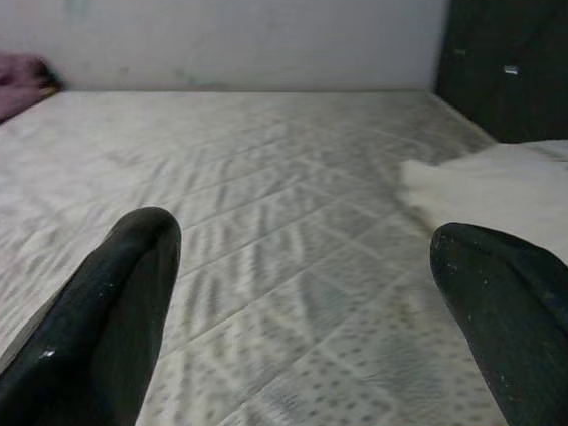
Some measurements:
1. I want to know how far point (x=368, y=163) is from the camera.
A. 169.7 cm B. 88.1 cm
B.
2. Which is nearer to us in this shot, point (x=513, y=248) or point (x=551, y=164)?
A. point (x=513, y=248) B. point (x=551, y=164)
A.
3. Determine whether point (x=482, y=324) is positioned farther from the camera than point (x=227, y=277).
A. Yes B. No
B.
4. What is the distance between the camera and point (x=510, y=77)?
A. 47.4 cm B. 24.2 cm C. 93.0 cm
C.
